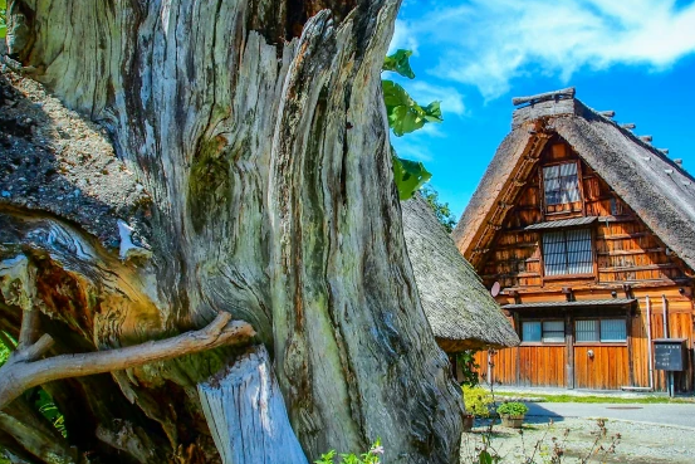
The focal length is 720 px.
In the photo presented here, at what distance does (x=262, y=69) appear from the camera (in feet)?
9.43

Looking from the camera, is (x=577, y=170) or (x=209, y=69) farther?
(x=577, y=170)

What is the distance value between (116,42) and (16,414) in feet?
4.92

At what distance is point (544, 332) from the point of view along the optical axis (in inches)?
760

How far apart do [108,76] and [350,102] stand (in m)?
0.94

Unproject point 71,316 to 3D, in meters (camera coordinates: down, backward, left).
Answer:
(0.31, -2.66, 1.00)

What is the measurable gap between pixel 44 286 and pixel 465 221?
17992 mm

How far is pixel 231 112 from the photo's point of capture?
2.82m

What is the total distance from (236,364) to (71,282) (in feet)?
2.06

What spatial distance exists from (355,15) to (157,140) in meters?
0.89

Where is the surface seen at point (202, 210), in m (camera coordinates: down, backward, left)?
(-0.08, -2.80, 0.56)

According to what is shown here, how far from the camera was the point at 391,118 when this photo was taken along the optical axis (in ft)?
14.3

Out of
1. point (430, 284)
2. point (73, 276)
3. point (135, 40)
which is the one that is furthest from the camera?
point (430, 284)

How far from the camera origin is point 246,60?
9.42 ft

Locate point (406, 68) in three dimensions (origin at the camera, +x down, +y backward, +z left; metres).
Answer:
(-0.97, -4.25, -0.35)

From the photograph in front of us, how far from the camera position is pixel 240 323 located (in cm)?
258

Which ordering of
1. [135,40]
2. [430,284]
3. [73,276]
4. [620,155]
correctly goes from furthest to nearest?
[620,155] → [430,284] → [135,40] → [73,276]

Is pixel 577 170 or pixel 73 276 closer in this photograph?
pixel 73 276

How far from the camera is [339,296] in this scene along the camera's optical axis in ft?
9.38

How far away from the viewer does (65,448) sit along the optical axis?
2928 mm

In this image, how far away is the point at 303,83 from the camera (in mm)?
2719

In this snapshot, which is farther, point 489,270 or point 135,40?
point 489,270

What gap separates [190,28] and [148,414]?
149cm
